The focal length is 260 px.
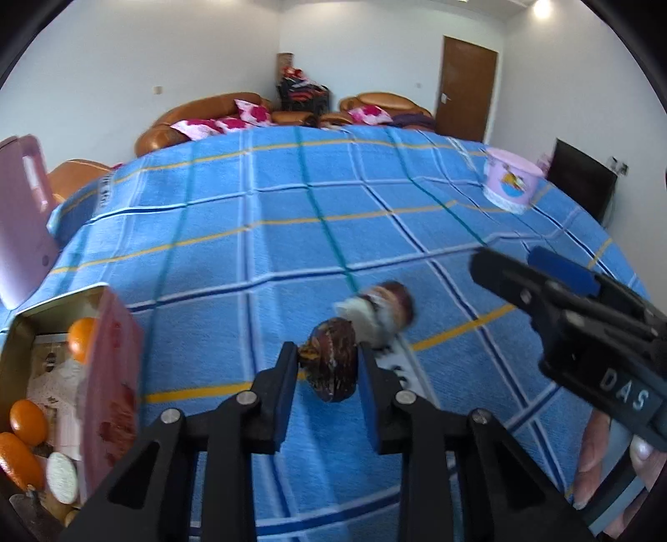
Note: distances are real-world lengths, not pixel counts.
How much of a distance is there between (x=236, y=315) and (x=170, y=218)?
7.17 inches

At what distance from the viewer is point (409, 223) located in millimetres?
253

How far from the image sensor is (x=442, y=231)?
0.244 meters

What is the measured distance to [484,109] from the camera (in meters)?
2.685

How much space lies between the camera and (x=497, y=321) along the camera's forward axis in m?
0.163

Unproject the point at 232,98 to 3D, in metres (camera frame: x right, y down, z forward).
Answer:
(-1.097, -2.187, 2.248)

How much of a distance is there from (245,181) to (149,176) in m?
0.145

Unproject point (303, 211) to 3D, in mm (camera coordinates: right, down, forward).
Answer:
(-24, -78, 261)

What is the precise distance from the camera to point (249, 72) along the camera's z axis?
8.121 feet

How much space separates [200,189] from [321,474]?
324mm

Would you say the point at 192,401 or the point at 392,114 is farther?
the point at 392,114

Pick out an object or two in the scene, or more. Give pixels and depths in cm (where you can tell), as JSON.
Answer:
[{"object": "open pink tin", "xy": [108, 375]}, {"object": "dark brown round fruit", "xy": [333, 367], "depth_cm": 10.7}]

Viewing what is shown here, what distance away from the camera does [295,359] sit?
0.109 metres

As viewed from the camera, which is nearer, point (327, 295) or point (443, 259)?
point (327, 295)

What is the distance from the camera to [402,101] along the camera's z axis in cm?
281.8

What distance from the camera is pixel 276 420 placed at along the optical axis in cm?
7.2

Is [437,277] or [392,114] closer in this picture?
[437,277]

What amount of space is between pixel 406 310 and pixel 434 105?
4.257 metres
